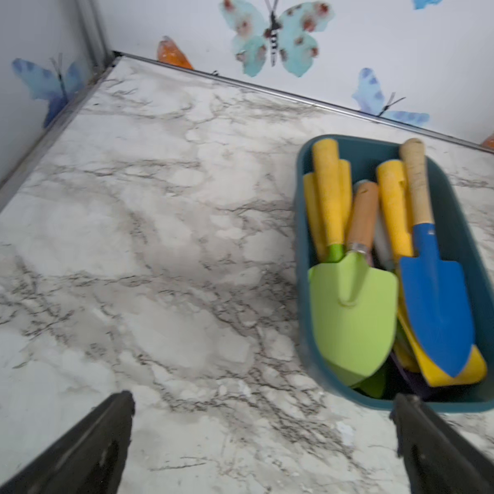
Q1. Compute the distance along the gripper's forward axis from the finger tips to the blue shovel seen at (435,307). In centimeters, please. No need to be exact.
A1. about 13 centimeters

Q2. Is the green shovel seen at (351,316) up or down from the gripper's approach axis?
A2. down

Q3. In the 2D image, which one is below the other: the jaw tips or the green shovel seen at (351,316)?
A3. the jaw tips

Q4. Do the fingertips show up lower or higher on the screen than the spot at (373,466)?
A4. higher

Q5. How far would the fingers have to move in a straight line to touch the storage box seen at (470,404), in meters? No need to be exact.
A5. about 0.17 meters

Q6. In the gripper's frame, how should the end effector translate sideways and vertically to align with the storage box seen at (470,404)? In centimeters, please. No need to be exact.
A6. 14 centimeters right, then 8 centimeters down

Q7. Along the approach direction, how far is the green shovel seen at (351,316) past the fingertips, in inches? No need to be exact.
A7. about 4 inches

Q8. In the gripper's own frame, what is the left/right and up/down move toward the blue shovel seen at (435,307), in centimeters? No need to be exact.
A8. 15 centimeters right, then 6 centimeters down

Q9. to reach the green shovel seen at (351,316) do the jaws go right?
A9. yep

